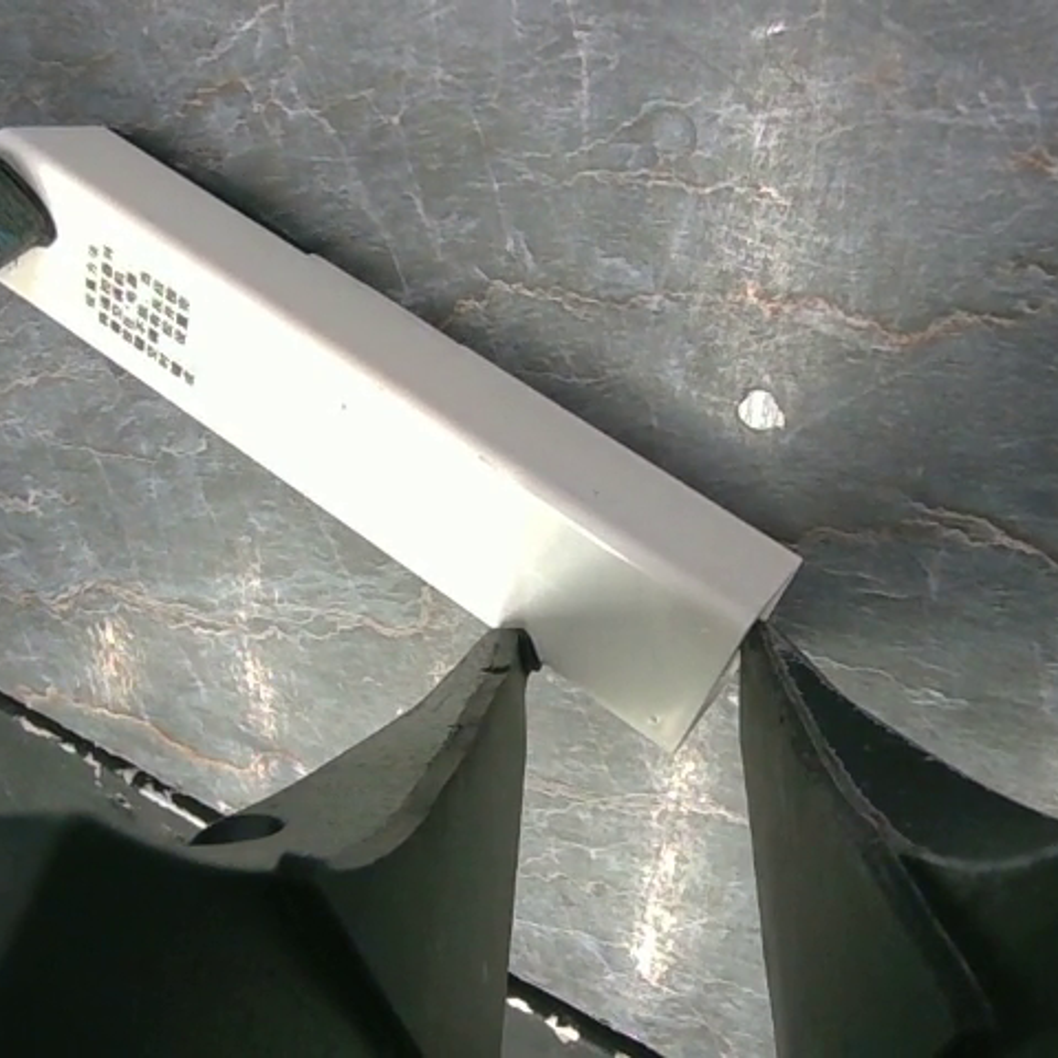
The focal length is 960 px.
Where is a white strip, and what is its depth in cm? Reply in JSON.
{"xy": [534, 519], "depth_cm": 13.6}
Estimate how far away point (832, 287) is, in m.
0.131
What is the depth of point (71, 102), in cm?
18.3
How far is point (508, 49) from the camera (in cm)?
13.9
